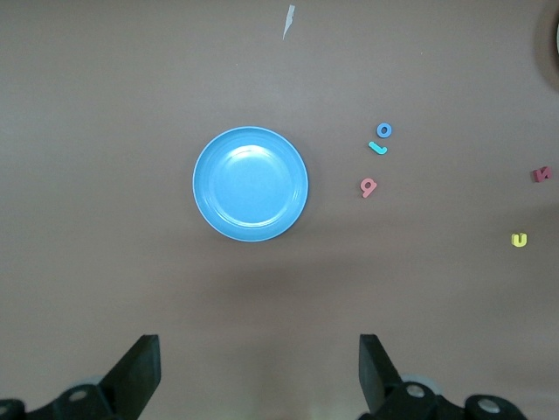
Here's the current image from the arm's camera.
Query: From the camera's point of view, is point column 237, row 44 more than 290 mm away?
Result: yes
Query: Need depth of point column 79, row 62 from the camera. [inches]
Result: approximately 22.3 in
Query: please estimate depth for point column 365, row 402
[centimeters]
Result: approximately 67.9 cm
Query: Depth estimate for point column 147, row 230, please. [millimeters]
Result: approximately 619 mm
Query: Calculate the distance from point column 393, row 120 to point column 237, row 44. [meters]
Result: approximately 0.294 m
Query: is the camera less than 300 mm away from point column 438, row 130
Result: no
